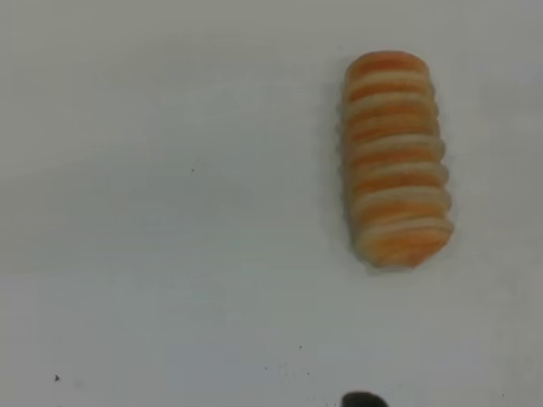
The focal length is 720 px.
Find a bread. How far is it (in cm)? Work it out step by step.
Pixel: (395, 160)
Edges: (381, 51), (404, 267)
Apparent span = √((404 − 381)² + (267 − 51)²) = 217 px
Actual span ≈ 14.7 cm
Distance = focal length × actual span ÷ apparent span = 720 × 14.7 ÷ 217 = 48.8 cm
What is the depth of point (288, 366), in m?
0.453
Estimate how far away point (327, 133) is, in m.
0.503
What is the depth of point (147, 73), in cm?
51.8
